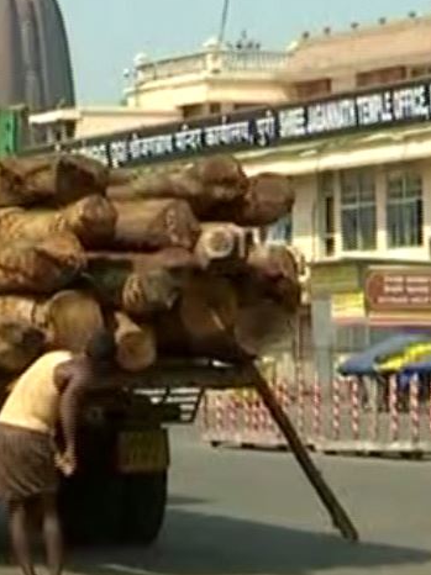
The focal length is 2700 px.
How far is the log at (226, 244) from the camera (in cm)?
1547.7
